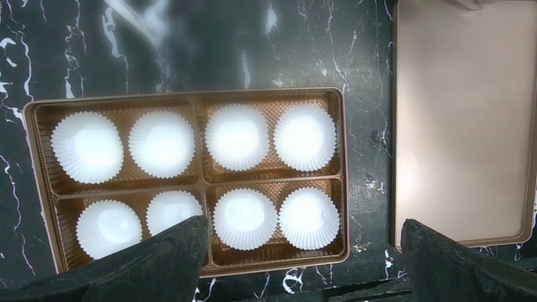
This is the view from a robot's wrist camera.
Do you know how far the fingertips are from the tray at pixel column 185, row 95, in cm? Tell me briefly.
My estimate: 24.5cm.
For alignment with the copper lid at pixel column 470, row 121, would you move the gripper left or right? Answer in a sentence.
That's right.
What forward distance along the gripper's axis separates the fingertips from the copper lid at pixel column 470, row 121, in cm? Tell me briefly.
25.6cm more.
